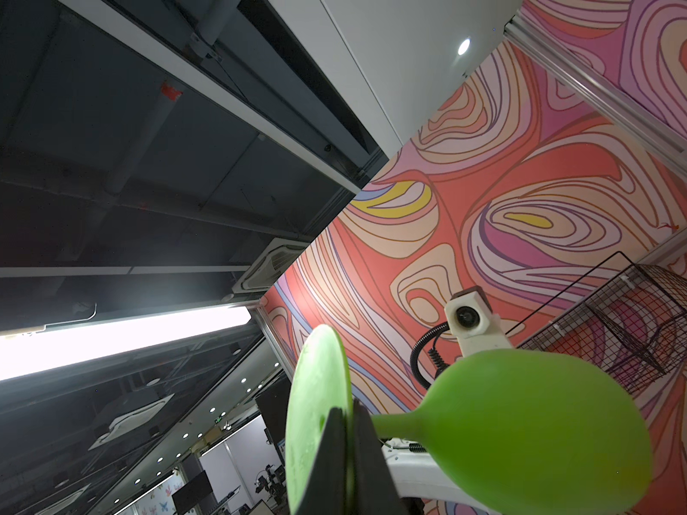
What's the depth of the point at [408, 344] in this frame?

About 0.785 m.

how far behind the point at [37, 336], depth-wise, is the point at [537, 292]?

Estimated 0.206 m.

Say the depth of the point at [164, 31].

The point at [164, 31] sits about 1.530 m away.

Could you check which is nearer to the camera, the point at [10, 51] or the point at [359, 389]?

The closer one is the point at [359, 389].

Estimate the distance between the camera and the point at [199, 333].

The camera is 0.727 m from the point at [199, 333].

What's the straight distance from the point at [359, 389] over to the point at [408, 344]?

Just about 0.195 m.

